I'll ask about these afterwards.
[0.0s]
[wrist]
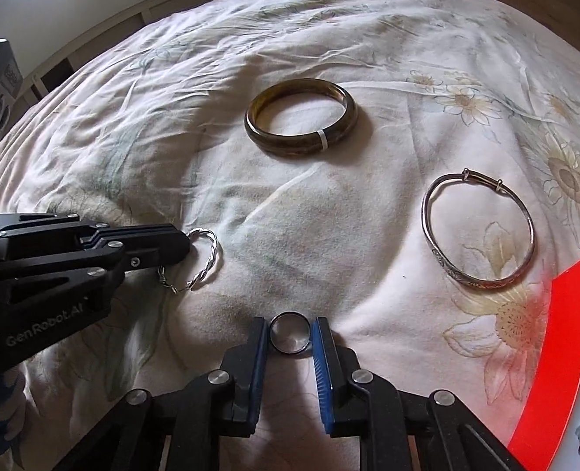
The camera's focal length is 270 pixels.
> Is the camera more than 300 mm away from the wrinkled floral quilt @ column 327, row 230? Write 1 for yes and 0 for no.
0
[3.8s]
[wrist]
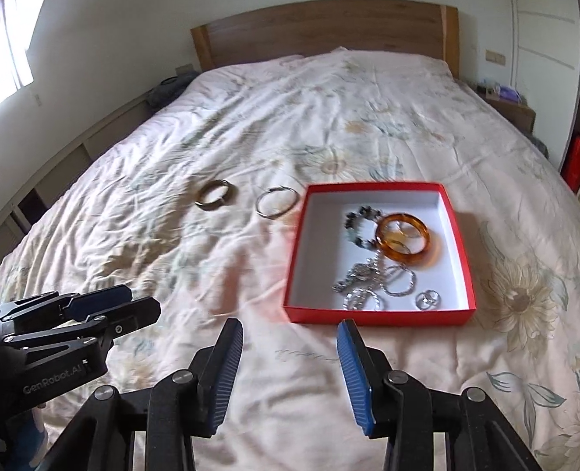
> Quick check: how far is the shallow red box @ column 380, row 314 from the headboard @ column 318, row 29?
1888 mm
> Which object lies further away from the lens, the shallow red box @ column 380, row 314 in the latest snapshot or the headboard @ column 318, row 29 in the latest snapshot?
The headboard
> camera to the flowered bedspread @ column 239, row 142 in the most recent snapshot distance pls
618 mm
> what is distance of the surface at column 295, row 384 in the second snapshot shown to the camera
234 mm
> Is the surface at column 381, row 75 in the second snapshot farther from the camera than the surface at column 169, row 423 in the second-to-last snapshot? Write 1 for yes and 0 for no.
1
